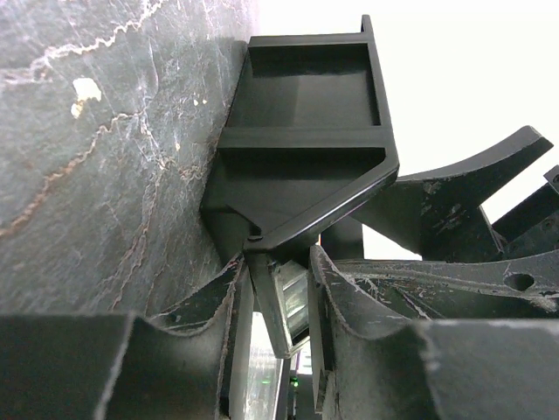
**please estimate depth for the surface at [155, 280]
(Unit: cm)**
about 10.3 centimeters

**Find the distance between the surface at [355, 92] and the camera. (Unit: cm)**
about 17.0 centimeters

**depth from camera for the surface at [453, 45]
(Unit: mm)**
about 528 millimeters

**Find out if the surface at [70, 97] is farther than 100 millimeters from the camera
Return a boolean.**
false

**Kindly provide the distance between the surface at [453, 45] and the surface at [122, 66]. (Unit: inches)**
about 22.9 inches

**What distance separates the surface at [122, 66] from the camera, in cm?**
about 8.5 centimeters

